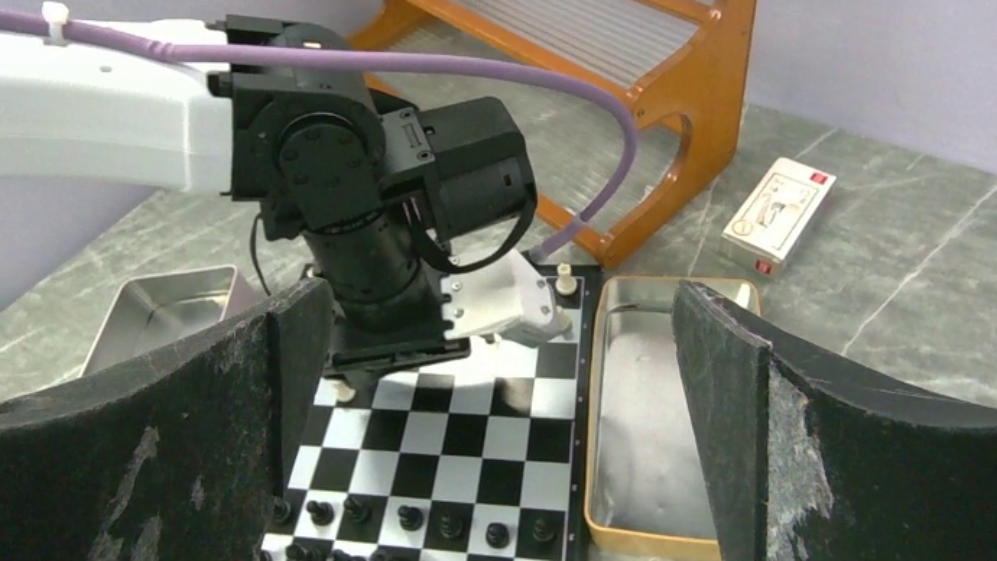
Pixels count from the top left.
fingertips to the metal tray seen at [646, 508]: 34.1 centimeters
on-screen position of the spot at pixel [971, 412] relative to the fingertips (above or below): below
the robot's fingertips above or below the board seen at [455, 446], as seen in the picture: above
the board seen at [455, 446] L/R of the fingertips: left
